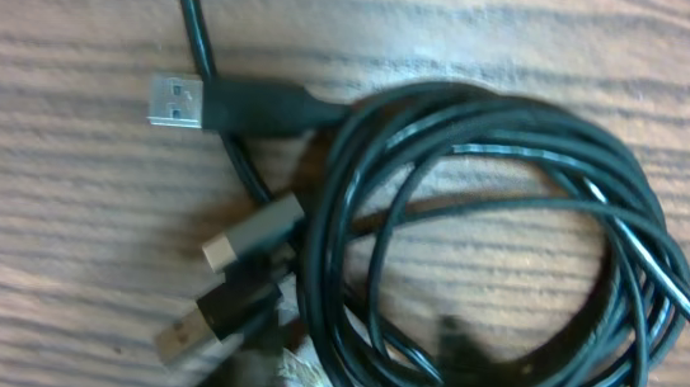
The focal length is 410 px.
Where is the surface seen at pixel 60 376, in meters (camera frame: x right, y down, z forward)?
(-0.082, 0.053, 0.123)

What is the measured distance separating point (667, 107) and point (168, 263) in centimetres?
16.2

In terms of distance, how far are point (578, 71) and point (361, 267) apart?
90mm

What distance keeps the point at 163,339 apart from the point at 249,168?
0.176 ft

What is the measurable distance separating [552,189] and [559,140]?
21 mm

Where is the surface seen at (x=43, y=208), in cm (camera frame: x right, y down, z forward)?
(-8.2, 0.4, 11.6)

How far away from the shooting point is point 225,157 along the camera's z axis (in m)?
0.118

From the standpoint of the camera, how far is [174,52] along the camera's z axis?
11.3 centimetres

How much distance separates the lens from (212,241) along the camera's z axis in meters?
0.112

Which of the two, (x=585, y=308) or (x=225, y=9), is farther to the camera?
(x=585, y=308)

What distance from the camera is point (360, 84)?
0.388 feet

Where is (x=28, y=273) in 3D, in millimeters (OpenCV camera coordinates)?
(-87, 22, 118)

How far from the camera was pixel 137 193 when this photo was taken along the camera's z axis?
11.7cm

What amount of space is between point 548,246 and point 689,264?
0.177 ft

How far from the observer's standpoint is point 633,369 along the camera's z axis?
0.132 meters

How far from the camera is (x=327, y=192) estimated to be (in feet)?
0.356

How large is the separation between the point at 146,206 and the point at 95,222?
0.014 m

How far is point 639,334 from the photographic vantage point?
0.128 meters

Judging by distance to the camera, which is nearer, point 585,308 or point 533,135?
point 533,135

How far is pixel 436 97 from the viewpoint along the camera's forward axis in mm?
114
